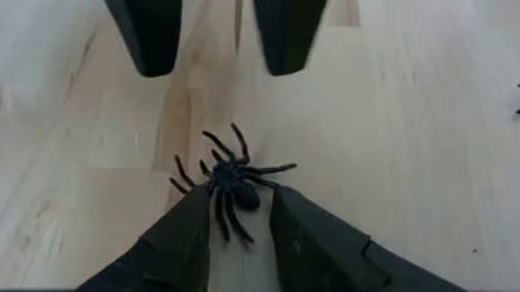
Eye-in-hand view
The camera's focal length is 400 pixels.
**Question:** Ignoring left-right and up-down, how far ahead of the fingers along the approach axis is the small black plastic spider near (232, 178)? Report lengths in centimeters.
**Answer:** 0.6

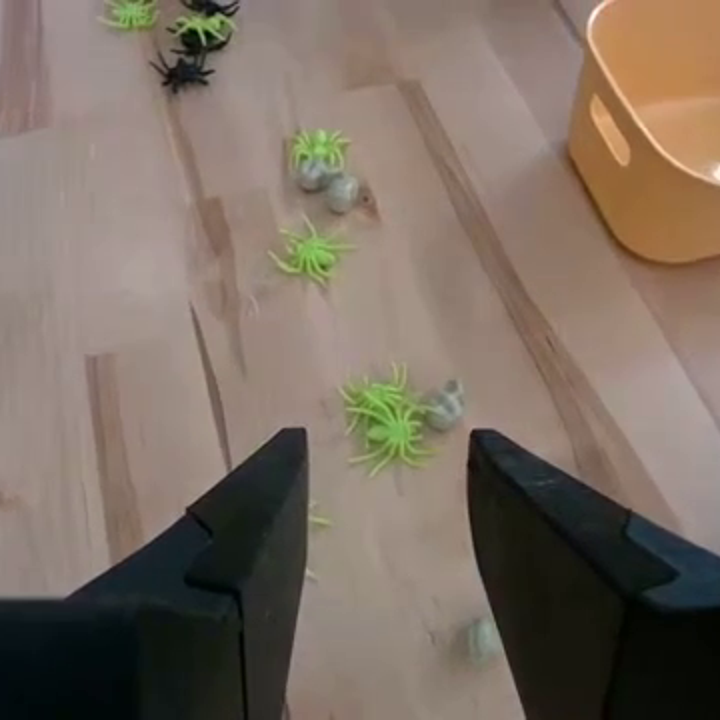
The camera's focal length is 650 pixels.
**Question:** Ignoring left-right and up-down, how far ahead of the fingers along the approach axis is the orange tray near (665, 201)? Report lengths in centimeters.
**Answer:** 14.1

